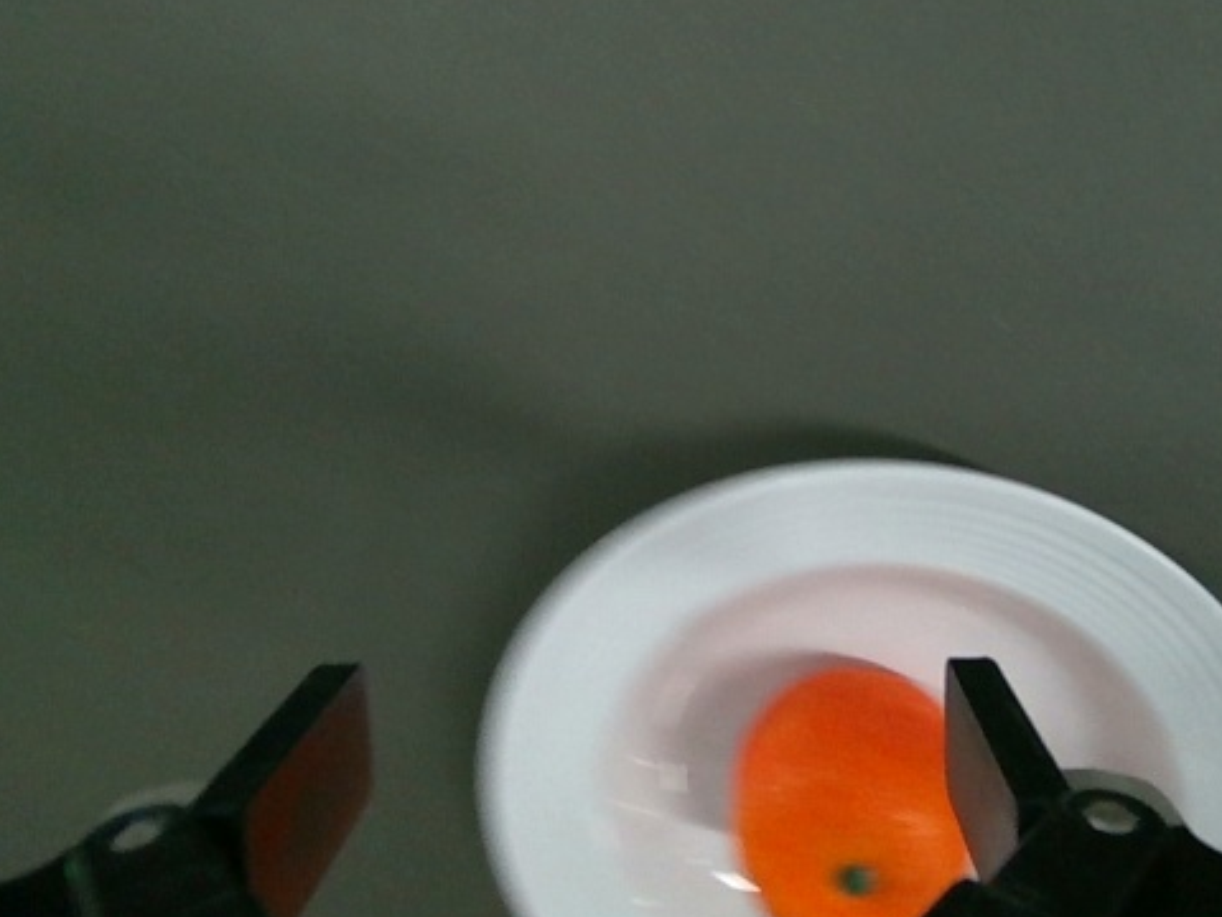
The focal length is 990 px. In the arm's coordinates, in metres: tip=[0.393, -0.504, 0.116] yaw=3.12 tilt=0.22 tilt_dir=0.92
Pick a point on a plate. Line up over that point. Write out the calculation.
Plate: pixel (665, 622)
Where the gripper would land: (726, 508)
Error right in the picture ≈ -0.017 m
Error up in the picture ≈ -0.036 m
Picture right, in the arm's axes = (cos(yaw), sin(yaw)) = (cos(3.12), sin(3.12)) = (-1.000, 0.022)
Picture up, in the arm's axes = (-sin(yaw), cos(yaw)) = (-0.022, -1.000)
Move = error right × picture right + error up × picture up = -0.017 × (-1.000, 0.022) + (-0.036) × (-0.022, -1.000) = (0.018, 0.036) m
Goal = tip + move = (0.393, -0.504) + (0.018, 0.036) = (0.411, -0.468) m
Length of the move = √(0.018² + 0.036²) = 0.040 m
Lined up before moving (within 0.02 m)? 0.040 ≥ 0.02, so no
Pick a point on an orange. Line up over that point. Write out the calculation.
Orange: pixel (846, 801)
Where the gripper would land: (726, 508)
Error right in the picture ≈ 0.032 m
Error up in the picture ≈ -0.074 m
Picture right, in the arm's axes = (cos(yaw), sin(yaw)) = (cos(3.12), sin(3.12)) = (-1.000, 0.022)
Picture up, in the arm's axes = (-sin(yaw), cos(yaw)) = (-0.022, -1.000)
Move = error right × picture right + error up × picture up = 0.032 × (-1.000, 0.022) + (-0.074) × (-0.022, -1.000) = (-0.030, 0.075) m
Goal = tip + move = (0.393, -0.504) + (-0.030, 0.075) = (0.363, -0.429) m
Length of the move = √((-0.030)² + 0.075²) = 0.081 m
Lined up before moving (within 0.02 m)? 0.081 ≥ 0.02, so no
